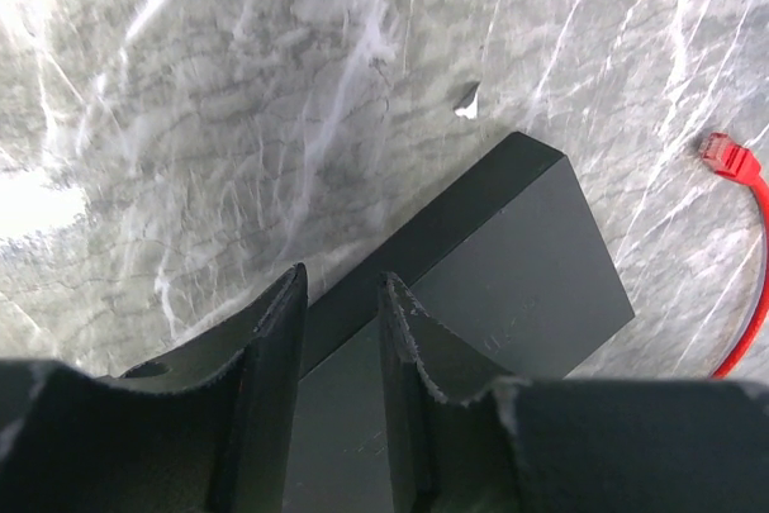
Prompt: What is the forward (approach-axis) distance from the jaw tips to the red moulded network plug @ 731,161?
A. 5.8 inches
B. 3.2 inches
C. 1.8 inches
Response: B. 3.2 inches

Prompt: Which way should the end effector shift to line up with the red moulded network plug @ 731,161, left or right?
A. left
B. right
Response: B. right

